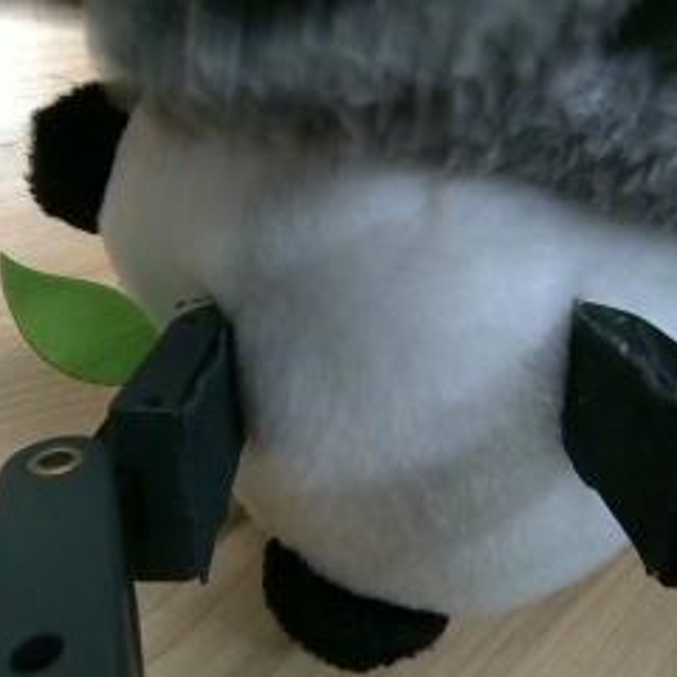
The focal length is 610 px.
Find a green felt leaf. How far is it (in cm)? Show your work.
Position in the image: (74, 322)
Edges: (51, 366), (85, 279)
Size in pixels = √((85 − 51)² + (366 − 279)²) = 93 px
Physical size ≈ 2.5 cm
Distance = focal length × physical size / size in pixels = 610 × 2.5 / 93 = 16.4 cm
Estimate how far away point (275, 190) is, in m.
0.085
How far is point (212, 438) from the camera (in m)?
0.079
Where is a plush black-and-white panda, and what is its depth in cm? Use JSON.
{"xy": [407, 410], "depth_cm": 8.4}
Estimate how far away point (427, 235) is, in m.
0.089
